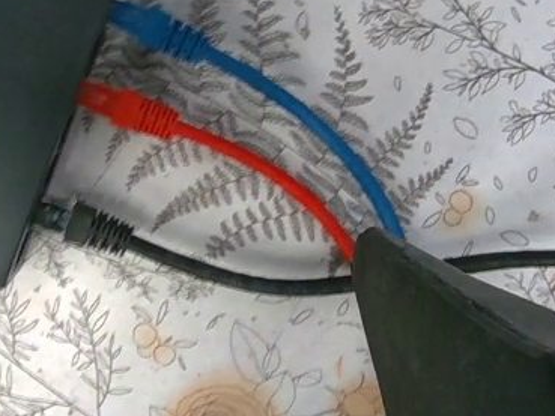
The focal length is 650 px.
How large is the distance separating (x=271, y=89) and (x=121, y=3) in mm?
58

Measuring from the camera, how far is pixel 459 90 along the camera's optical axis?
243 millimetres

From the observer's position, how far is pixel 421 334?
116 mm

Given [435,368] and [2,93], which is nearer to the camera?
[435,368]

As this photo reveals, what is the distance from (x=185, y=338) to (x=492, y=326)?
0.166 m

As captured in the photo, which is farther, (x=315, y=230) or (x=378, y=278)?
(x=315, y=230)

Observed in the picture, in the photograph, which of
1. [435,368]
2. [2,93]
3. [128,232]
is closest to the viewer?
[435,368]

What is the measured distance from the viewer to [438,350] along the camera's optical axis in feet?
0.357

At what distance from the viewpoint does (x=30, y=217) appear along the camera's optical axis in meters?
0.204

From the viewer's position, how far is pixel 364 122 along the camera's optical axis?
24.0cm

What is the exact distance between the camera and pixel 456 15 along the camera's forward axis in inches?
9.36

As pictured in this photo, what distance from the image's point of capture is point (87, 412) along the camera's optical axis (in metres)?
0.244

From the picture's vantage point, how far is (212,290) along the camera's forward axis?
0.242 m

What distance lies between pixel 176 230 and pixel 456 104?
11.0 cm

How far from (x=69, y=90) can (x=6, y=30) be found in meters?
0.027

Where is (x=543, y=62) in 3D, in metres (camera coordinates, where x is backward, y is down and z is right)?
(-0.246, -0.052, 0.093)

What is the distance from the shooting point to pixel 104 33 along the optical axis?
203 millimetres

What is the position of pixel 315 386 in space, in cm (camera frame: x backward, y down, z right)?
(-25.5, 6.7, 1.3)

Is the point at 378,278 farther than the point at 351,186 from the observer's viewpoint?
No

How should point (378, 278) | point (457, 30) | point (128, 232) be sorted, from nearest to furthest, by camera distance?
1. point (378, 278)
2. point (128, 232)
3. point (457, 30)

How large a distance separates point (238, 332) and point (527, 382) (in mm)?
171

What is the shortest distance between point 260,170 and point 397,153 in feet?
0.167

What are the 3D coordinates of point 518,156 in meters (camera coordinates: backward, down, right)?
(-0.250, -0.019, 0.085)
